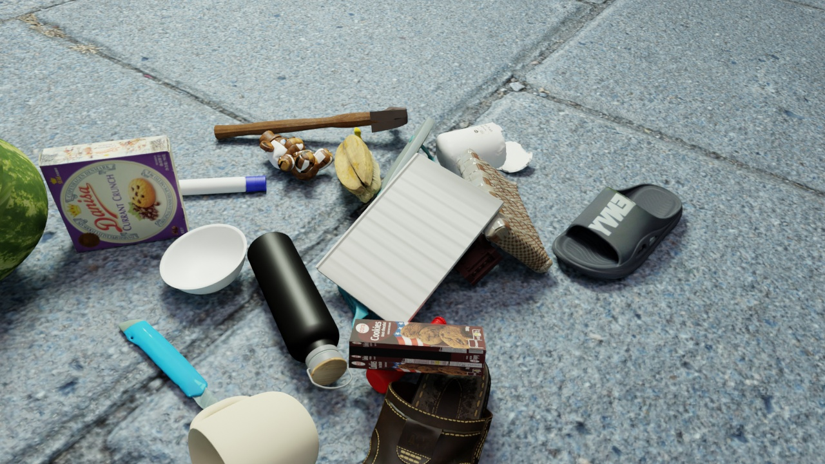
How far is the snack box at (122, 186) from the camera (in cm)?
77.0
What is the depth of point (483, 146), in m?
0.927
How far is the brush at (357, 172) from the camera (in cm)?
90.5
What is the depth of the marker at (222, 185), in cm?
89.4
